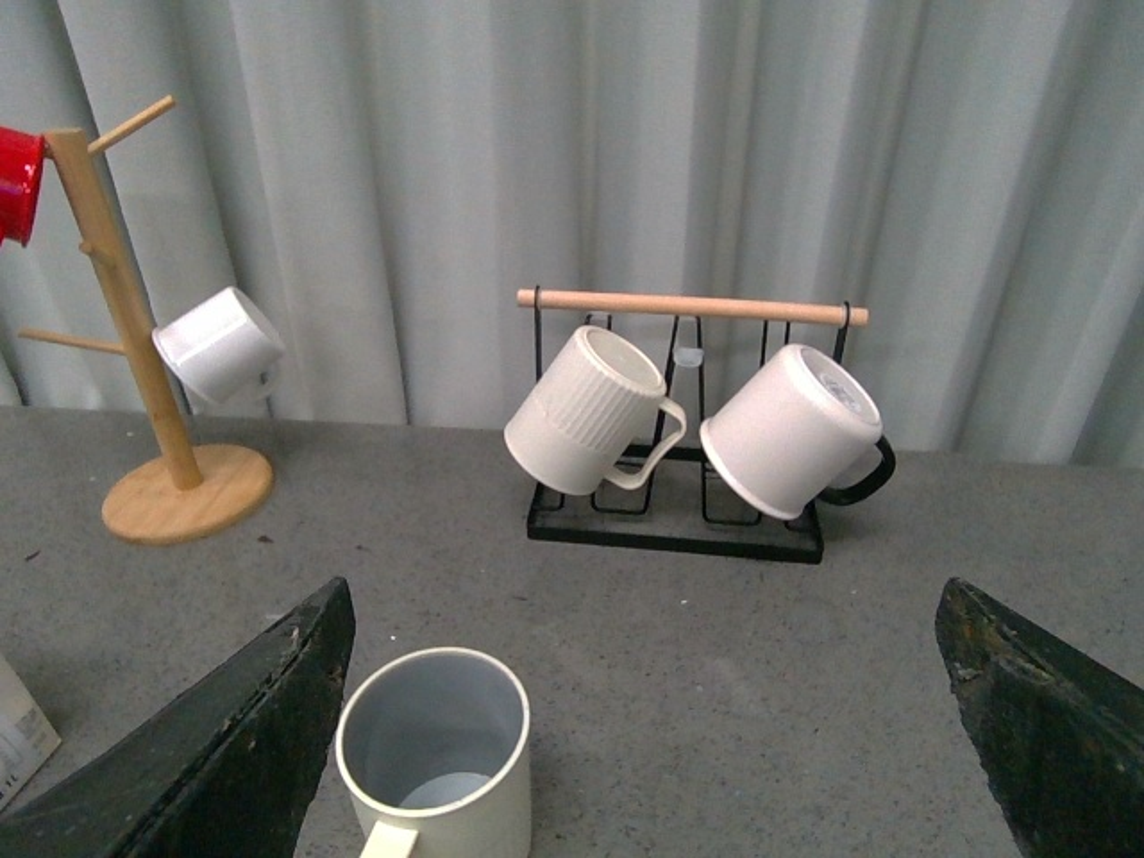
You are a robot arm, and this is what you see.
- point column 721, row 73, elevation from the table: 31.5 cm
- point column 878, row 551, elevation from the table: 0.0 cm
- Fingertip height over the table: 28.1 cm
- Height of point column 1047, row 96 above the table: 30.2 cm
